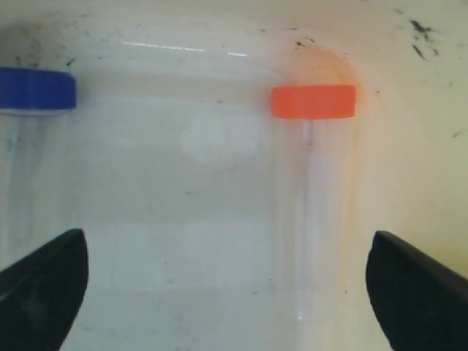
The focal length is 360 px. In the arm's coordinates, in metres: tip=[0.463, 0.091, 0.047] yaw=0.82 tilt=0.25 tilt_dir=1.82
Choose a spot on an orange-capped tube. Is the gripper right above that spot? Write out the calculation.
Orange-capped tube: at (312, 100)
Spot straight below the gripper: (215, 212)
Offset right in the picture ≈ 0.039 m
Offset up in the picture ≈ 0.052 m
Picture right, in the arm's axes = (cos(yaw), sin(yaw)) = (cos(0.82), sin(0.82)) = (0.682, 0.731)
Picture up, in the arm's axes = (-sin(yaw), cos(yaw)) = (-0.731, 0.682)
Move = offset right × picture right + offset up × picture up = 0.039 × (0.682, 0.731) + 0.052 × (-0.731, 0.682) = (-0.011, 0.064) m
Target = tip + move = (0.463, 0.091) + (-0.011, 0.064) = (0.452, 0.155) m
Distance to move = √((-0.011)² + 0.064²) = 0.065 m
Lined up (within 0.02 m)? 0.065 ≥ 0.02, so no
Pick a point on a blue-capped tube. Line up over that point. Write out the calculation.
Blue-capped tube: at (36, 91)
Spot straight below the gripper: (215, 212)
Offset right in the picture ≈ -0.068 m
Offset up in the picture ≈ 0.053 m
Picture right, in the arm's axes = (cos(yaw), sin(yaw)) = (cos(0.82), sin(0.82)) = (0.682, 0.731)
Picture up, in the arm's axes = (-sin(yaw), cos(yaw)) = (-0.731, 0.682)
Move = offset right × picture right + offset up × picture up = -0.068 × (0.682, 0.731) + 0.053 × (-0.731, 0.682) = (-0.085, -0.014) m
Target = tip + move = (0.463, 0.091) + (-0.085, -0.014) = (0.378, 0.077) m
Distance to move = √((-0.085)² + (-0.014)²) = 0.086 m
Already lined up (within 0.02 m)? 0.086 ≥ 0.02, so no
